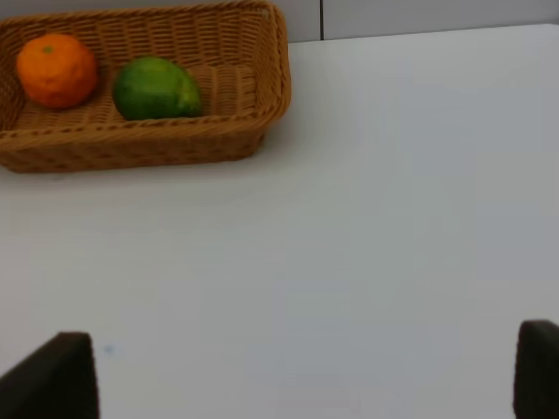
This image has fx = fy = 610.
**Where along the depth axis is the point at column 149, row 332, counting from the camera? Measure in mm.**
approx. 438 mm

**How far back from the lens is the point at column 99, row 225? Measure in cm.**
approx. 51.1 cm

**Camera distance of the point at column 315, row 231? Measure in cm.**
approx. 49.4 cm

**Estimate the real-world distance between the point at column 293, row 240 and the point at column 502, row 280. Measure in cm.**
approx. 16.1 cm

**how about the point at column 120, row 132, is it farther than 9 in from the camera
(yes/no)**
yes

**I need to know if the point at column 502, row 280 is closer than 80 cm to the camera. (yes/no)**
yes

